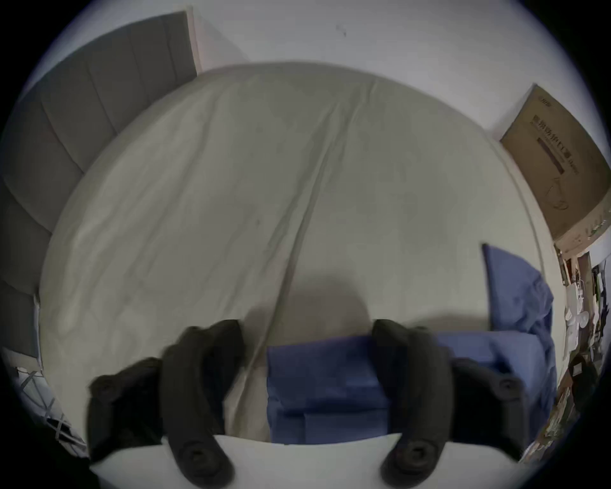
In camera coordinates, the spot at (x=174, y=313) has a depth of 10.5 cm.
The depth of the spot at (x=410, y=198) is 16.6 cm.
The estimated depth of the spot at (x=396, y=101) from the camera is 30.9 cm.
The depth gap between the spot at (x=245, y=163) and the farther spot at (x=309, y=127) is 3.8 cm.
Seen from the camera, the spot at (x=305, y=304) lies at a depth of 11.7 cm.
